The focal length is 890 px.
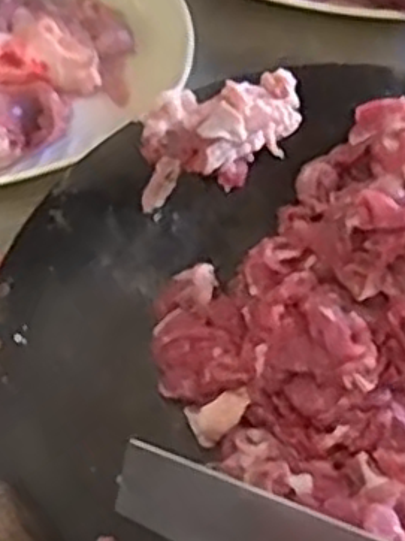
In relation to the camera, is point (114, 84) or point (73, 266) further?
point (114, 84)

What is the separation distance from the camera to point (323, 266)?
1.286ft

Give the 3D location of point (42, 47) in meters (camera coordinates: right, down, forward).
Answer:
(-0.083, -0.115, 0.469)

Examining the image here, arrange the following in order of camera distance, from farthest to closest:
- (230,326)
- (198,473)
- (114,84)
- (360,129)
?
(114,84)
(360,129)
(230,326)
(198,473)

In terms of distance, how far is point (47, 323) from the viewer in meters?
0.419

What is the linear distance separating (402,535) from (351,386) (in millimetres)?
62

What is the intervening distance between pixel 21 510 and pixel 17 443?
30mm

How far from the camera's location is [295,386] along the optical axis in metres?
0.373

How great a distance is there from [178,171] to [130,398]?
4.54 inches

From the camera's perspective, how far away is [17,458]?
1.288 feet

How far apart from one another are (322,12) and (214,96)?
10.3 centimetres

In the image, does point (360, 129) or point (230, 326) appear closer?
point (230, 326)

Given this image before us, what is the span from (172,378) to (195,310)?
0.033 m

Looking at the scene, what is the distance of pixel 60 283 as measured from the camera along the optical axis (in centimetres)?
42.6

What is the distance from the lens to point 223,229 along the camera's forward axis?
43.7cm

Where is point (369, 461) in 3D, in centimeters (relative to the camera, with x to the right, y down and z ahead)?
(6.9, 7.9, 36.9)

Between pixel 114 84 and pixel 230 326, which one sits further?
pixel 114 84

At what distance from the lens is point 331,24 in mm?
517

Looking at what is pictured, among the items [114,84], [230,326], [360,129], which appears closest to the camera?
[230,326]

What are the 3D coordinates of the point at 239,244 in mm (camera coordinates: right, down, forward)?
(18, -12, 432)

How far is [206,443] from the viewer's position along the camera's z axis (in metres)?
0.389

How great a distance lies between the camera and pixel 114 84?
50.0cm

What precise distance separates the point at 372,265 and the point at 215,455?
0.106 meters
